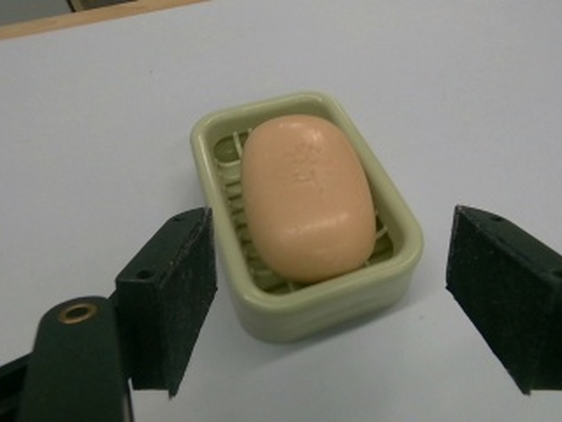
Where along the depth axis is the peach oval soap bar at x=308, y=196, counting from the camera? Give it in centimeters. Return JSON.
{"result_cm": 16.0}

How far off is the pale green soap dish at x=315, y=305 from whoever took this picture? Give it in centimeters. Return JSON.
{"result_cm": 14.8}

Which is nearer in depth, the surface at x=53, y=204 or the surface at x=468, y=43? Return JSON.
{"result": "surface at x=53, y=204"}

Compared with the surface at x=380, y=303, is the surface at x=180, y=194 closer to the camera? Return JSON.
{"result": false}

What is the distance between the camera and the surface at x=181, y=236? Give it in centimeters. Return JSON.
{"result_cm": 8.2}

